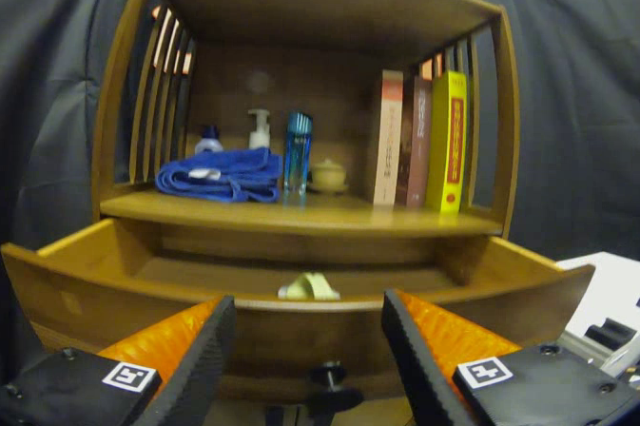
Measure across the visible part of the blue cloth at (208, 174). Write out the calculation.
Real span ≈ 20.1 cm
Opposite edges: (156, 174), (280, 174)
Span in the image = 280 − 156 = 124 px
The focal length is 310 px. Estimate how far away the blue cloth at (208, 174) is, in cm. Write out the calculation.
Distance = focal length × real span / span in the image = 310 × 20.1 / 124 = 50.2 cm
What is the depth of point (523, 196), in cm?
112.9
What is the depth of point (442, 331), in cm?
10.0
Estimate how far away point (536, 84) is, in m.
1.111
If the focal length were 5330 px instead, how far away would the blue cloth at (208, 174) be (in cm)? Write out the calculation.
Distance = focal length × real span / span in the image = 5330 × 20.1 / 124 = 864.0 cm
